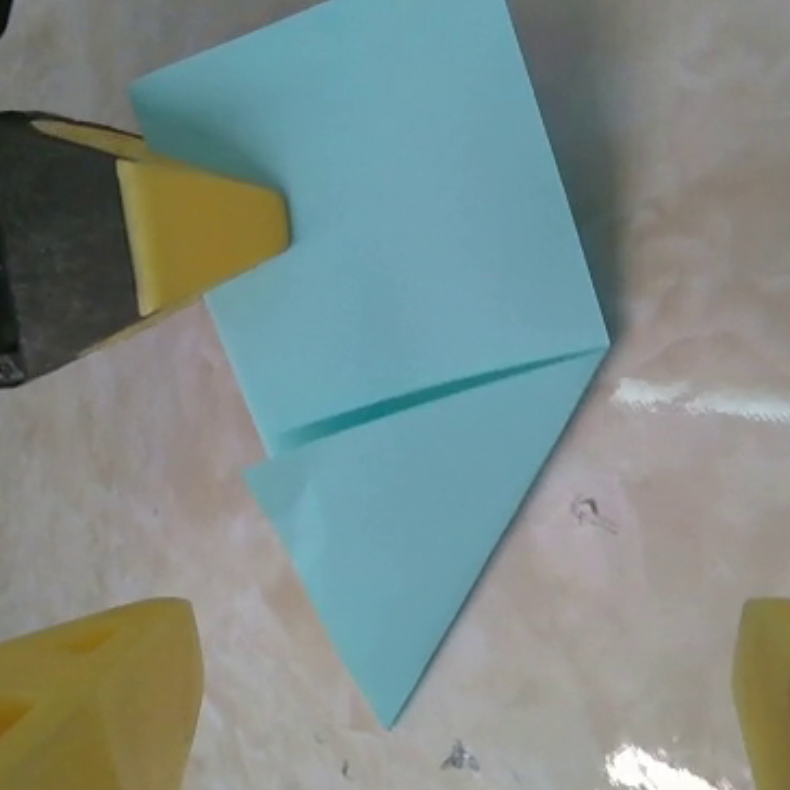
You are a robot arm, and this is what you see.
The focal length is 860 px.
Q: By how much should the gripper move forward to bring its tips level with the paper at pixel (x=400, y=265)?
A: 11.6 centimetres
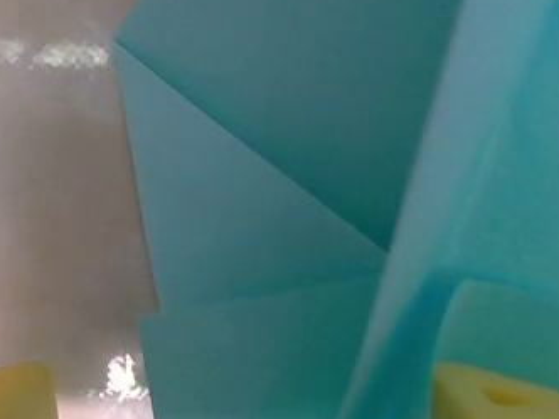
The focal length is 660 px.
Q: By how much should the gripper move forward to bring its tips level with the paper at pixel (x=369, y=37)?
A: 3.1 centimetres
